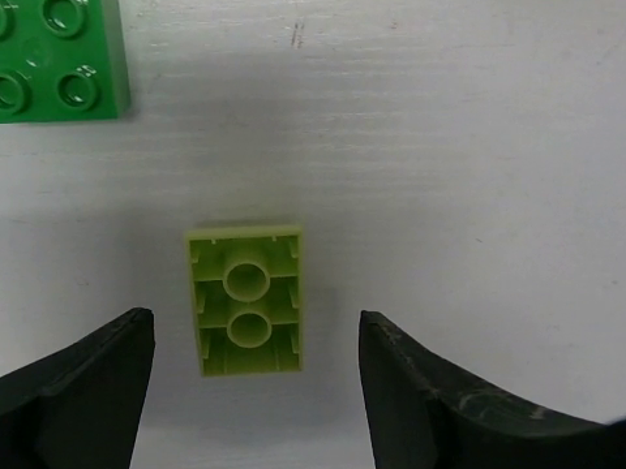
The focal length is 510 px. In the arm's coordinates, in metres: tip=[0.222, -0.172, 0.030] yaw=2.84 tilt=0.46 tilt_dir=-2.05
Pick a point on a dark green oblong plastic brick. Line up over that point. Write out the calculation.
Dark green oblong plastic brick: at (37, 5)
Spot straight below the gripper: (253, 321)
Gap right in the image ≈ -0.046 m
Gap up in the image ≈ 0.083 m
Image right, in the arm's axes = (cos(yaw), sin(yaw)) = (cos(2.84), sin(2.84)) = (-0.955, 0.297)
Image up, in the arm's axes = (-sin(yaw), cos(yaw)) = (-0.297, -0.955)
Move = gap right * image right + gap up * image up = -0.046 * (-0.955, 0.297) + 0.083 * (-0.297, -0.955) = (0.019, -0.093) m
Goal = tip + move = (0.222, -0.172) + (0.019, -0.093) = (0.241, -0.265) m
Distance to move = sqrt(0.019^2 + (-0.093)^2) = 0.095 m
Lined up before moving (within 0.02 m)? 0.095 >= 0.02, so no
